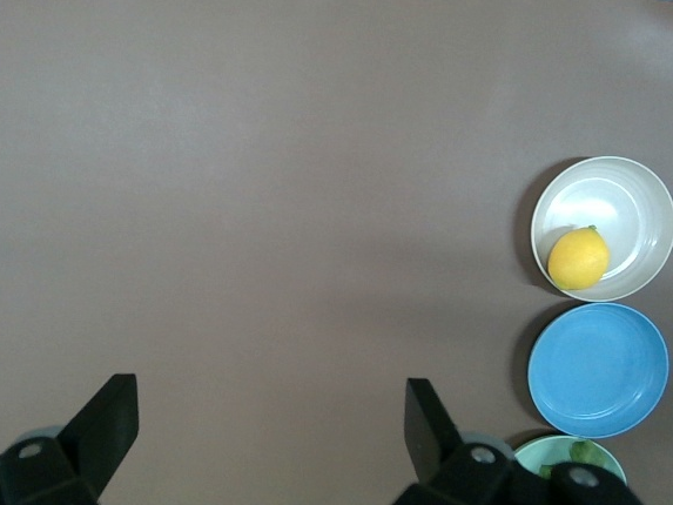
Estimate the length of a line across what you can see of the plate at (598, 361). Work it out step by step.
Physical size: about 19.4 cm
Edge pixels: (597, 303), (597, 437)
Size in the image = 437 - 303 = 134 px
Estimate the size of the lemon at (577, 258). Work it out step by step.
Physical size: about 7.2 cm
Edge pixels: (562, 236), (594, 283)
Size in the image = sqrt((594 - 562)^2 + (283 - 236)^2) = 57 px
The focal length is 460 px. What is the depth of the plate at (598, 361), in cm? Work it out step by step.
Depth = focal length * physical size / size in the image = 460 * 19.4 / 134 = 66.6 cm
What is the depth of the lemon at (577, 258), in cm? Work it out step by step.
Depth = focal length * physical size / size in the image = 460 * 7.2 / 57 = 58.1 cm
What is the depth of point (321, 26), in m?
0.60
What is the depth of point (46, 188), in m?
0.61
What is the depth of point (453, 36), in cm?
60.1
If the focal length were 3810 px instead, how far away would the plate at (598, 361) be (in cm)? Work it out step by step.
Depth = focal length * physical size / size in the image = 3810 * 19.4 / 134 = 551.6 cm
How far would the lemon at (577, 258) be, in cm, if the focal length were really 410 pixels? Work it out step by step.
Depth = focal length * physical size / size in the image = 410 * 7.2 / 57 = 51.8 cm
